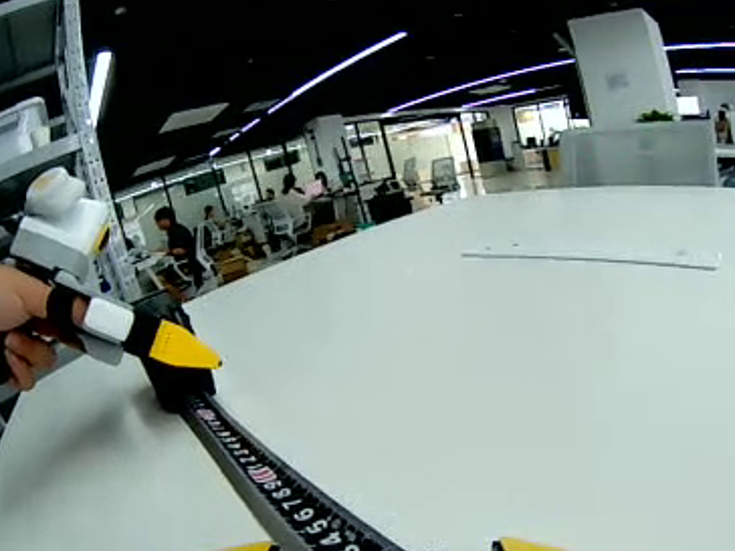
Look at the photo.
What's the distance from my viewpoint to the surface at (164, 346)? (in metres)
Close to 0.26 meters.
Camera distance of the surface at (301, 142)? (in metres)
I'd say 5.78 meters.
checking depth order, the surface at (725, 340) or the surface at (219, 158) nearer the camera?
I'd say the surface at (725, 340).
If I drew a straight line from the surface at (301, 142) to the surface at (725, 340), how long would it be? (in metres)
~6.03 meters
